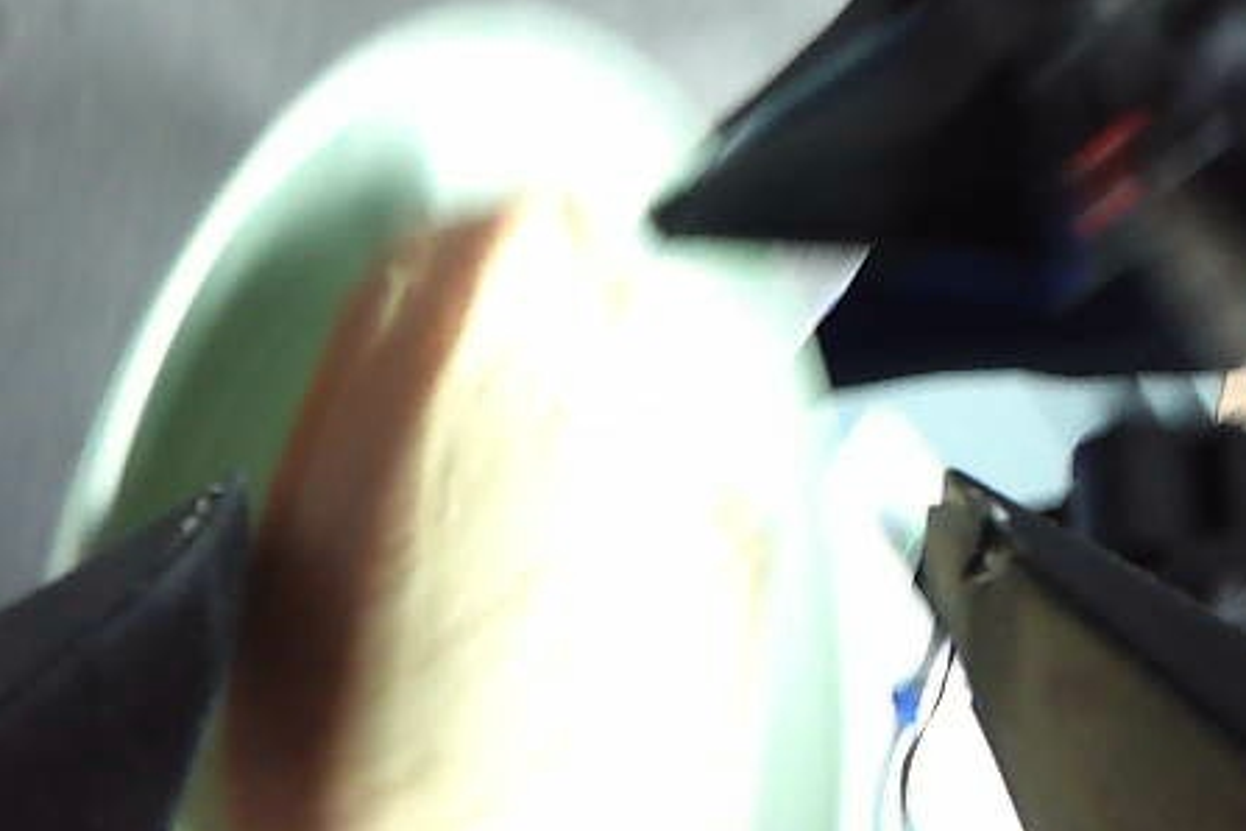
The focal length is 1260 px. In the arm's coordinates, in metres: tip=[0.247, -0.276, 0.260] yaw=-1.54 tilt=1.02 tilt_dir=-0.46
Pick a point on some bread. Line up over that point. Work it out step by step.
Bread: pixel (494, 720)
Where the gripper would land: (477, 610)
Offset right in the image ≈ 0.005 m
Offset up in the image ≈ -0.010 m
Image right, in the arm's axes = (cos(yaw), sin(yaw)) = (cos(-1.54), sin(-1.54)) = (0.031, -1.000)
Image up, in the arm's axes = (-sin(yaw), cos(yaw)) = (1.000, 0.031)
Move = offset right × image right + offset up × image up = 0.005 × (0.031, -1.000) + (-0.010) × (1.000, 0.031) = (-0.010, -0.005) m
Target = tip + move = (0.247, -0.276) + (-0.010, -0.005) = (0.237, -0.281) m
Distance to move = √((-0.010)² + (-0.005)²) = 0.011 m
Lined up before the move (within 0.02 m)? 0.011 < 0.02, so yes
